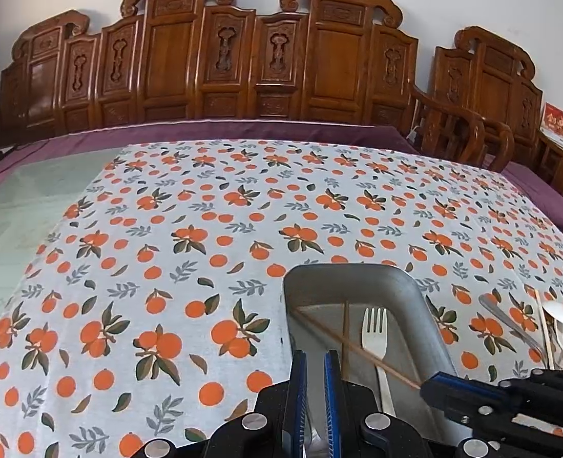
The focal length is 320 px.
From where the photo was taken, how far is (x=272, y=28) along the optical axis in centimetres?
114.5

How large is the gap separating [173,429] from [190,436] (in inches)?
0.61

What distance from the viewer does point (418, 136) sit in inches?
45.26

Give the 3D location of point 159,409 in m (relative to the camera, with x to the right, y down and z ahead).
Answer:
(-0.102, 0.137, 0.207)

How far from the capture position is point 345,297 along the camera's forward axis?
0.30 metres

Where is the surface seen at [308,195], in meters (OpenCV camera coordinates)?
(0.042, -0.054, 0.498)

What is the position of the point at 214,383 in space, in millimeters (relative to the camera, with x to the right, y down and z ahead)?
(-58, 123, 231)

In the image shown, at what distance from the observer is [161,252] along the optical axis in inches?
14.31

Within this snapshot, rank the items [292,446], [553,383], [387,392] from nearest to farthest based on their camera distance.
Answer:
1. [292,446]
2. [553,383]
3. [387,392]

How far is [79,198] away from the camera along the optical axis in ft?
1.55

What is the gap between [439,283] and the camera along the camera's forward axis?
0.35 metres

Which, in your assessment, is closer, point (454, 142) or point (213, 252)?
point (213, 252)

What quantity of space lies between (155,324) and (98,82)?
139.2 centimetres

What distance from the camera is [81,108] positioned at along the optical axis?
46.99 inches

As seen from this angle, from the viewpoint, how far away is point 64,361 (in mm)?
230

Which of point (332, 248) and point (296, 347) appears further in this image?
point (332, 248)

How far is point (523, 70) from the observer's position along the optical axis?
115.4 centimetres

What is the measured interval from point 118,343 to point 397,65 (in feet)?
4.68

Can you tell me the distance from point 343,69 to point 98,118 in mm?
1098

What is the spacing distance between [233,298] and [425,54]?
1.47 meters

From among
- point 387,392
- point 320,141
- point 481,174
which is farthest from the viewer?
point 320,141

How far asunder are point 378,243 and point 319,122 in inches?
37.28

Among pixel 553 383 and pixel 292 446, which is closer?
pixel 292 446
